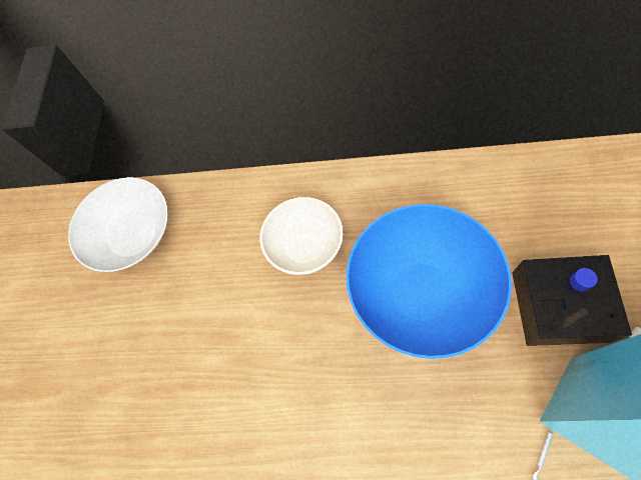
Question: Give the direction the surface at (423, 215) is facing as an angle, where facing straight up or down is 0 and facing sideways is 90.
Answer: 71°

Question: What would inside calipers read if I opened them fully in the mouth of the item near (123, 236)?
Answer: 13.5 centimetres

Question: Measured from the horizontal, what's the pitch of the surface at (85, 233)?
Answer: 47°

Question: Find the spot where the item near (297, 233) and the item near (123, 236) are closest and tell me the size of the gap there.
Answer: 12.7 centimetres

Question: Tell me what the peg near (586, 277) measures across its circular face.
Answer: 2.2 centimetres

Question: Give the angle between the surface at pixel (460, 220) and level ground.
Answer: 74°

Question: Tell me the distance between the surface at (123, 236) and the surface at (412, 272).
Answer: 40.1 centimetres

